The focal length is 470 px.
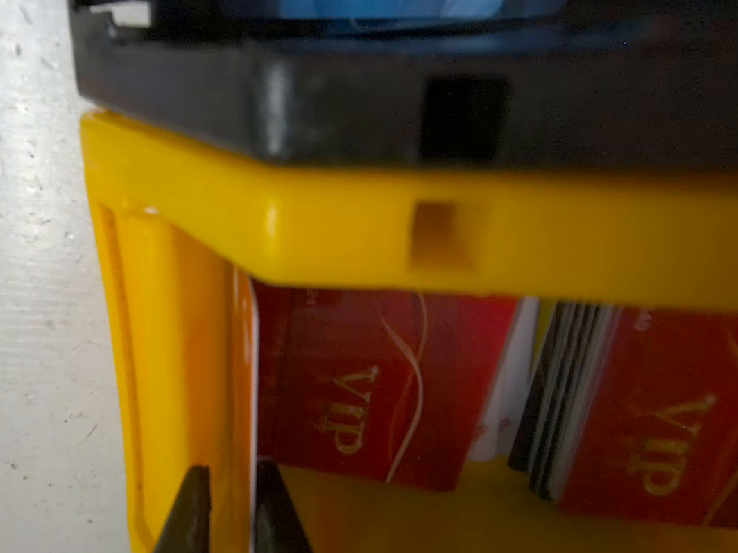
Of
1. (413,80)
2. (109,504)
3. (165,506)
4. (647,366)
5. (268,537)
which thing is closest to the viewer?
(413,80)

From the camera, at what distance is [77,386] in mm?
140

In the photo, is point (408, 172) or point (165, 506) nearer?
point (408, 172)

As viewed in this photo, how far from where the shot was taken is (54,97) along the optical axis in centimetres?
10.2

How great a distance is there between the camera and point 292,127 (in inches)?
1.60

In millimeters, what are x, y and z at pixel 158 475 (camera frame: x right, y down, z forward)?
(-49, 44, 104)

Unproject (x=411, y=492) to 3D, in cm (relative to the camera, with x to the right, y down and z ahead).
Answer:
(1.0, 5.8, 15.2)

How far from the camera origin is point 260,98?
1.58 inches

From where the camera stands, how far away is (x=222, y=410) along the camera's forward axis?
0.335 feet

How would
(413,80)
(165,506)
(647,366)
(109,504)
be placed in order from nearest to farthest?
(413,80), (165,506), (647,366), (109,504)

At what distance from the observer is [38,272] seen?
12.1 centimetres

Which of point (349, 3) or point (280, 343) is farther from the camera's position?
point (280, 343)

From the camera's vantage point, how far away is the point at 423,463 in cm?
14.9

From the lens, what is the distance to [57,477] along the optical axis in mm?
155

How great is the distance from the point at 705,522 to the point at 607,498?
2.4 cm

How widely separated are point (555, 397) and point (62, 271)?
5.52 inches

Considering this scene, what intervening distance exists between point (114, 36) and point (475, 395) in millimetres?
121

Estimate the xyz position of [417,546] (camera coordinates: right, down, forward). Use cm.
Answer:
(1.0, 6.6, 13.9)

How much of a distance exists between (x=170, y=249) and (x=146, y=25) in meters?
0.035

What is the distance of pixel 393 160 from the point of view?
4.3cm

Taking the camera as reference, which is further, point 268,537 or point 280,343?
point 280,343

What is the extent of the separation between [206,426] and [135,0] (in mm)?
80
